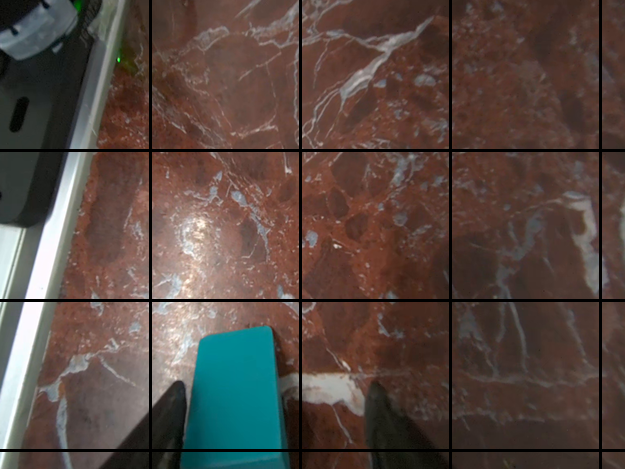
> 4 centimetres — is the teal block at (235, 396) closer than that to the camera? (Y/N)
N
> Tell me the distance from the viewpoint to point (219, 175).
12 centimetres
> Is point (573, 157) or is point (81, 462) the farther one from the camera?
Point (573, 157)
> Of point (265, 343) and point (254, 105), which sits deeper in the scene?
Point (254, 105)
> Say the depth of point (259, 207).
12 centimetres
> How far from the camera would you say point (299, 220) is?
12 centimetres
